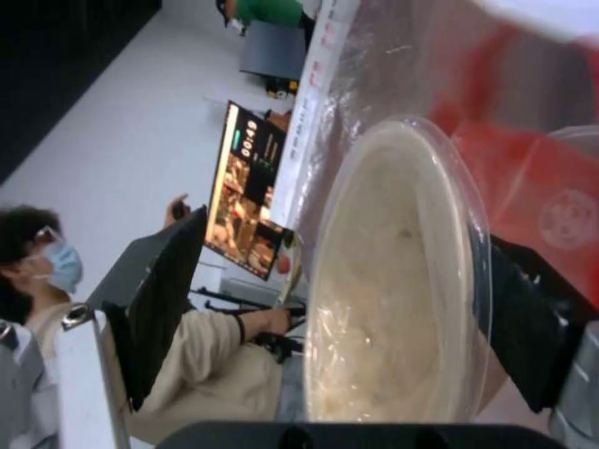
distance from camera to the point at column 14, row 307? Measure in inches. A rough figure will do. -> about 37 in
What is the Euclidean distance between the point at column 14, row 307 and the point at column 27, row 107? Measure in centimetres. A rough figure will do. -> about 342 cm
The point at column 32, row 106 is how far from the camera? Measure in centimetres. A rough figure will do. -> about 338 cm
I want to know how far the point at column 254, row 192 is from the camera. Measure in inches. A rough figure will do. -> about 54 in
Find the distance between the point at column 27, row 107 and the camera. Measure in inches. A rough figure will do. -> about 131 in
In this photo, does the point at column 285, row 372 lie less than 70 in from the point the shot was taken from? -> yes
